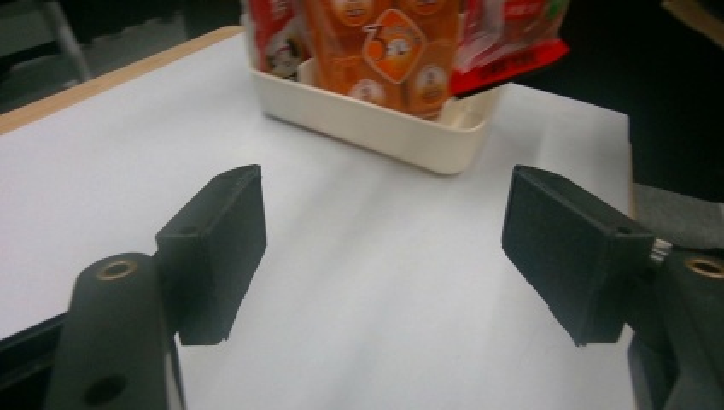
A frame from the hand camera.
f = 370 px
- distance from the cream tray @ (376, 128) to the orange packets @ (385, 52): 7.0 cm.
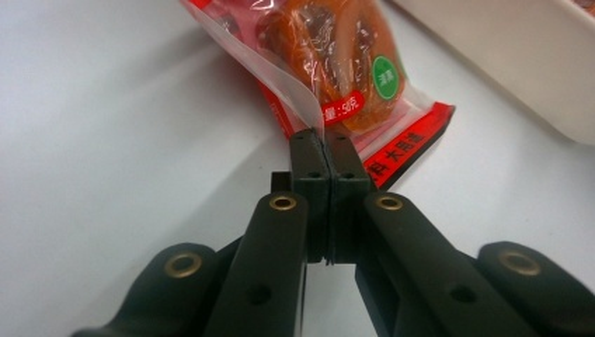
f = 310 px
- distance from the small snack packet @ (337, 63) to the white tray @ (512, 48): 11.2 cm.
